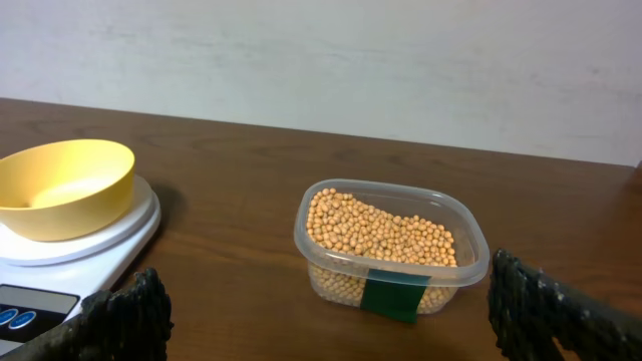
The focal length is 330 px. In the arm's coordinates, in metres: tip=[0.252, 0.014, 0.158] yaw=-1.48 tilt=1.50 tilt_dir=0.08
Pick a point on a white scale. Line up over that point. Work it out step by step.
White scale: at (54, 272)
Where the gripper would land: below the image
Offset right in the image ≈ -0.209 m
Offset up in the image ≈ 0.131 m
Image right, in the arm's axes = (cos(yaw), sin(yaw)) = (cos(-1.48), sin(-1.48)) = (0.091, -0.996)
Image up, in the arm's axes = (-sin(yaw), cos(yaw)) = (0.996, 0.091)
Move = offset right × image right + offset up × image up = -0.209 × (0.091, -0.996) + 0.131 × (0.996, 0.091) = (0.111, 0.220) m
Goal = tip + move = (0.252, 0.014) + (0.111, 0.220) = (0.363, 0.234) m
Length of the move = √(0.111² + 0.220²) = 0.246 m
Already lined up (within 0.02 m)? 0.246 ≥ 0.02, so no
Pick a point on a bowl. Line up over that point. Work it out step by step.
Bowl: at (65, 178)
Where the gripper would land: below the image
Offset right in the image ≈ -0.254 m
Offset up in the image ≈ 0.225 m
Image right, in the arm's axes = (cos(yaw), sin(yaw)) = (cos(-1.48), sin(-1.48)) = (0.091, -0.996)
Image up, in the arm's axes = (-sin(yaw), cos(yaw)) = (0.996, 0.091)
Move = offset right × image right + offset up × image up = -0.254 × (0.091, -0.996) + 0.225 × (0.996, 0.091) = (0.201, 0.273) m
Goal = tip + move = (0.252, 0.014) + (0.201, 0.273) = (0.453, 0.287) m
Length of the move = √(0.201² + 0.273²) = 0.339 m
Already lined up (within 0.02 m)? 0.339 ≥ 0.02, so no
